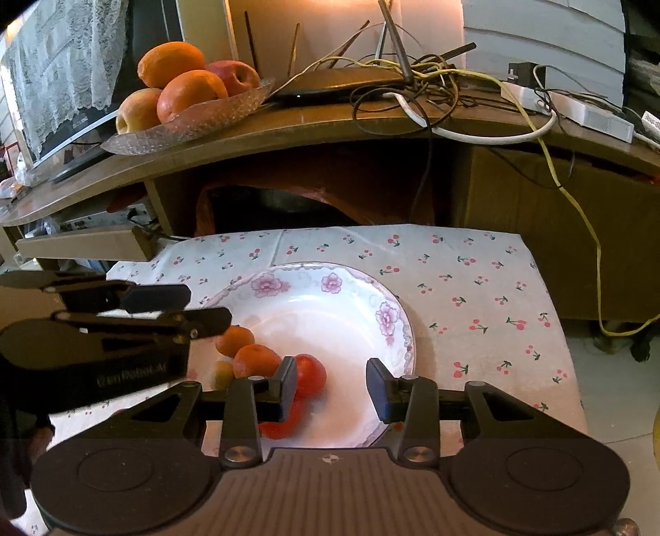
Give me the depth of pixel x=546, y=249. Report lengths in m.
0.308
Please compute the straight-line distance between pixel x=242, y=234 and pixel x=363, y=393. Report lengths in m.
0.271
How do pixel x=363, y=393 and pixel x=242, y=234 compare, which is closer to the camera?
pixel x=363, y=393
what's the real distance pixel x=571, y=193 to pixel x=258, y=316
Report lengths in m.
0.355
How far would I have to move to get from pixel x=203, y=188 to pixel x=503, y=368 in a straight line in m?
0.439
